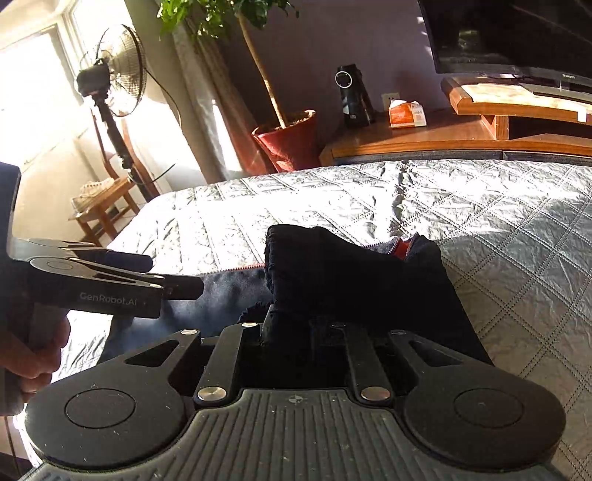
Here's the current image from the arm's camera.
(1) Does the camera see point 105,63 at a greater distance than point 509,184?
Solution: yes
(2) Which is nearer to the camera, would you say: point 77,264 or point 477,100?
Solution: point 77,264
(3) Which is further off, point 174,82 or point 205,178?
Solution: point 205,178
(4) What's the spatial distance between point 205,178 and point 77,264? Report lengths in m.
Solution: roughly 1.110 metres
